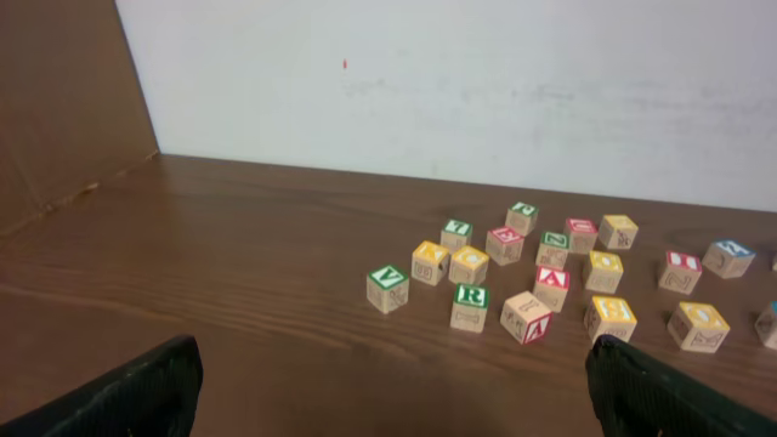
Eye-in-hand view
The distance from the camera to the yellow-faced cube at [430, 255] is 407 millimeters.
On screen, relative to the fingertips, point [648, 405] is lower.
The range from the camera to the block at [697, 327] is 330 millimeters.
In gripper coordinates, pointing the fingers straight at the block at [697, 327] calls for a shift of 259 millimeters right and 155 millimeters down.
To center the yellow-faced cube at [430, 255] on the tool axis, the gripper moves 40 millimeters right and 141 millimeters down.
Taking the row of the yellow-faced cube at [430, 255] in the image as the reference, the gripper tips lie below it.
